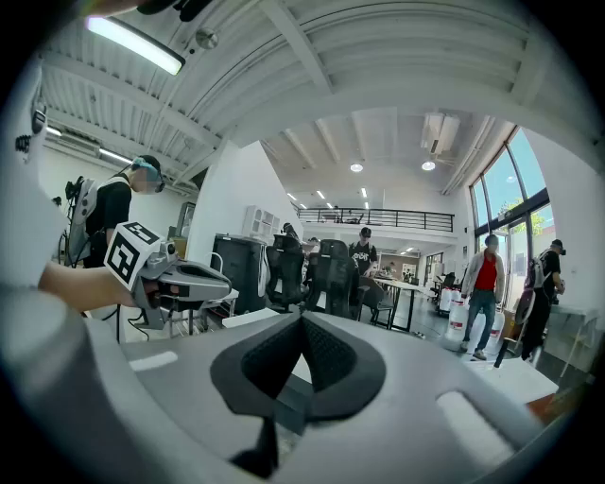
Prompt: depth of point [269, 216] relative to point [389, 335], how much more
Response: 3.4m

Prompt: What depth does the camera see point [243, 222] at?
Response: 2.9m

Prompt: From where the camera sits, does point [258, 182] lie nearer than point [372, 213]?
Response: Yes

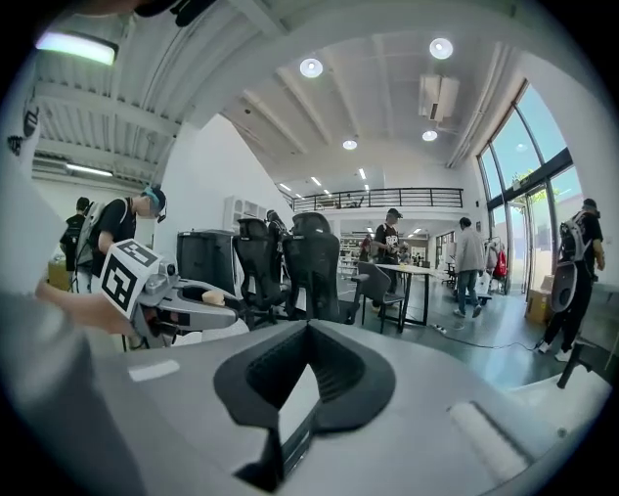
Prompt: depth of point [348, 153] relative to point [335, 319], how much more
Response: 4.6m

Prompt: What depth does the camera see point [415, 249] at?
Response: 5.9m

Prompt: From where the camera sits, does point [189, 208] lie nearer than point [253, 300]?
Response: No

